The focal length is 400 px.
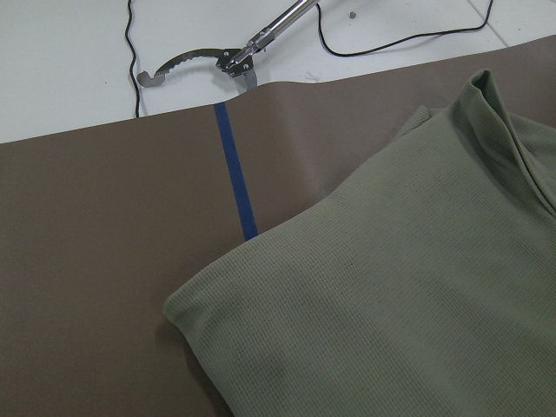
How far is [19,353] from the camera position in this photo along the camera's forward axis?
25.2cm

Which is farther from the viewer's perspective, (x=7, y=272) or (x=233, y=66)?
(x=233, y=66)

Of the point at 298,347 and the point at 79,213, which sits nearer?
the point at 298,347

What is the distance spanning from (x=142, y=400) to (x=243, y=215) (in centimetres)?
13.6

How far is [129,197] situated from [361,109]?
20.7 centimetres

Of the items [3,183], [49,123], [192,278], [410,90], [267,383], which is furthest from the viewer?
[49,123]

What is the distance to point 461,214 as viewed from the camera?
0.972ft

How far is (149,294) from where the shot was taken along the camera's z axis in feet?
0.884

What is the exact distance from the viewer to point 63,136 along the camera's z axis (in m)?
0.343

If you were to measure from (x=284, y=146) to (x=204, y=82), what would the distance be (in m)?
0.241

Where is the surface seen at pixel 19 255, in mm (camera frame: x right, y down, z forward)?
(-184, 32, 286)

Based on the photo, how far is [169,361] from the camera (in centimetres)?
24.7

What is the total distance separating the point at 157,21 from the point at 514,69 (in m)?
0.475

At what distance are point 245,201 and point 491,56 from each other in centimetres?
28.0

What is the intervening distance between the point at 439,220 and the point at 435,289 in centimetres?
5.5

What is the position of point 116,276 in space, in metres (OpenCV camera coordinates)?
(-0.111, 0.045, 0.277)

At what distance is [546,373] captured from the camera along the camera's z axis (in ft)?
0.779

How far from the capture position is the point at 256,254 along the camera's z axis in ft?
0.859

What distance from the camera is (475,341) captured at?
0.248m

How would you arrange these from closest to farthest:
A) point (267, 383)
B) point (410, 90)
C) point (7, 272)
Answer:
point (267, 383) → point (7, 272) → point (410, 90)

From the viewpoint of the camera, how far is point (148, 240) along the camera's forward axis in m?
0.291

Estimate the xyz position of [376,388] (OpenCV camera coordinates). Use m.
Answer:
(0.057, 0.104, 0.236)

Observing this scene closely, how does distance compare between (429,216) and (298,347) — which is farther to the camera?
(429,216)
